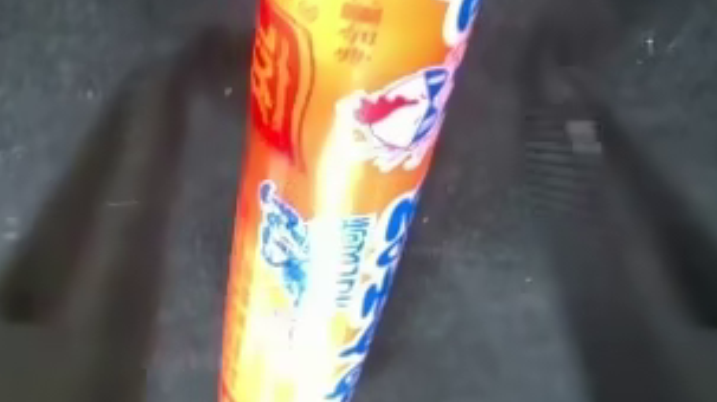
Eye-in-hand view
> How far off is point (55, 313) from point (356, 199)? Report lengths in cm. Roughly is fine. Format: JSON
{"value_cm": 5}
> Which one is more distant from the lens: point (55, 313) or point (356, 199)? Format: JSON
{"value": "point (356, 199)"}
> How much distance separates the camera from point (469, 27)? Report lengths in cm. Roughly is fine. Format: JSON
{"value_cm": 11}
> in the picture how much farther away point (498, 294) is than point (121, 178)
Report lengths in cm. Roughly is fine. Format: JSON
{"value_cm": 5}
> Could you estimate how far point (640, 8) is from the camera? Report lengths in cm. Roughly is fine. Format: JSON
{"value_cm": 11}
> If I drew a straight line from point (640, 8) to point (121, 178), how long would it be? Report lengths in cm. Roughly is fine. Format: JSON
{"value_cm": 8}
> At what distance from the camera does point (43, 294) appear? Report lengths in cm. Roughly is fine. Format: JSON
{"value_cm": 10}
